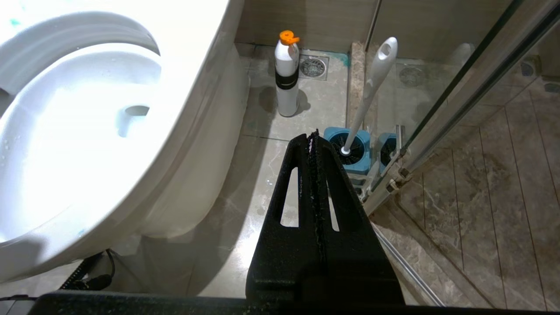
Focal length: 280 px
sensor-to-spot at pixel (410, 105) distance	39 cm.
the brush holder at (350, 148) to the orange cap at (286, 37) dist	27 cm.
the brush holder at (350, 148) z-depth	59 cm.
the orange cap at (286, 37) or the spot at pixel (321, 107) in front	The orange cap at (286, 37).
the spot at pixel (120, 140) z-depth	56 cm.
